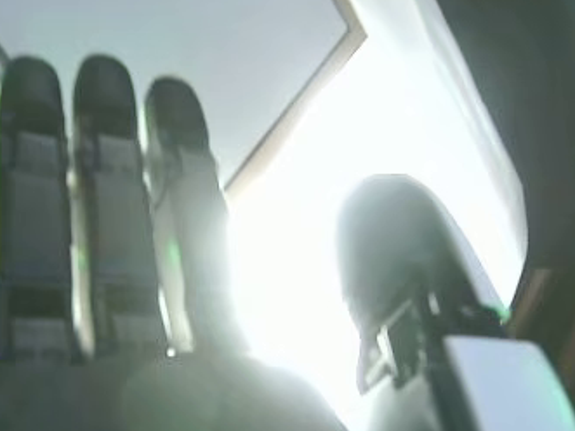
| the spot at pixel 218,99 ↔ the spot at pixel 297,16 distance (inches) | 3.1 |
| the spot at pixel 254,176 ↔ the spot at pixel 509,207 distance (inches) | 23.5 |
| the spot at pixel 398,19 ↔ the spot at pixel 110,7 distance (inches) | 17.5 |
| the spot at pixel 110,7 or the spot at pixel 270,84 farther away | spot at pixel 270,84 |
